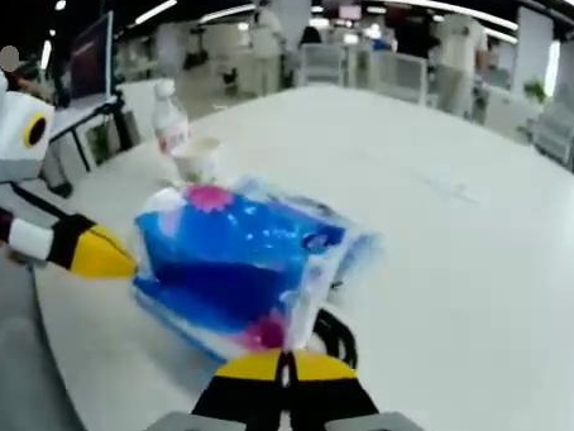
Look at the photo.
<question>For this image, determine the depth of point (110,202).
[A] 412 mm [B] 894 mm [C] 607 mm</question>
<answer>[A] 412 mm</answer>
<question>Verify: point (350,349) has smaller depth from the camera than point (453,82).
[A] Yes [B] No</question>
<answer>[A] Yes</answer>
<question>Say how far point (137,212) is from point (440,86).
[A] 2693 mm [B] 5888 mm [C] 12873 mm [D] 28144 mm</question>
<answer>[A] 2693 mm</answer>
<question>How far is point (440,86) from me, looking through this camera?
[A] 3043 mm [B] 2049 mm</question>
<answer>[B] 2049 mm</answer>
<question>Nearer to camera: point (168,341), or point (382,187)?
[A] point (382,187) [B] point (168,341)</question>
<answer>[B] point (168,341)</answer>
